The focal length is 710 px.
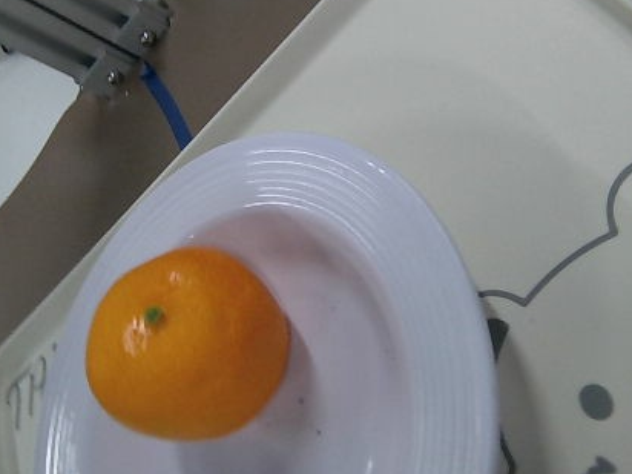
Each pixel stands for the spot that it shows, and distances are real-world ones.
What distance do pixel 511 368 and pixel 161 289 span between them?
0.383 feet

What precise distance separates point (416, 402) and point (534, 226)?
85 millimetres

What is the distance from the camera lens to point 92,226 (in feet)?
1.383

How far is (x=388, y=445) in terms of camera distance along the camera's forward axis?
242 millimetres

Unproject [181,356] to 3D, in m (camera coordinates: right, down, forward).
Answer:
(-0.042, 0.037, 0.222)

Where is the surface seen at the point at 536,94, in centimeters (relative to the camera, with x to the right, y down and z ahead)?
(8.0, -5.2, 25.6)

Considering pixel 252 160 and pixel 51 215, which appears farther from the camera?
pixel 51 215

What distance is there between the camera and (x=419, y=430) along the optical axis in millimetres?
189

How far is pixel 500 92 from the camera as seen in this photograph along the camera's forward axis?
10.45 inches

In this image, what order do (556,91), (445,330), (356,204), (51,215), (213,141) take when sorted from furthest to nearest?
(51,215), (213,141), (556,91), (356,204), (445,330)

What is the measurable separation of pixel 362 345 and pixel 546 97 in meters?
0.111

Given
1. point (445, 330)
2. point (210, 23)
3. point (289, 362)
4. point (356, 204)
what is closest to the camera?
point (445, 330)

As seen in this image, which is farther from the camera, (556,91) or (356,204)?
(556,91)

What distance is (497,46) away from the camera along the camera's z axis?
271 mm

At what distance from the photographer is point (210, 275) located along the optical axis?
235 mm

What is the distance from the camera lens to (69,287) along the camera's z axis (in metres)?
0.405

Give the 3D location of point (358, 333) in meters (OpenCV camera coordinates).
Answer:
(0.015, 0.035, 0.258)

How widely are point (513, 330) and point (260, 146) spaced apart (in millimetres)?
108

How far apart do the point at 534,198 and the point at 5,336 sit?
1.147ft

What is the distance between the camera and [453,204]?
0.872 ft

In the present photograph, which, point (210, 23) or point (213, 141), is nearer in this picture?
point (213, 141)

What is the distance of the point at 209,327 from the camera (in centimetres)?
22.6

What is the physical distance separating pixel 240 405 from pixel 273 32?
205 millimetres
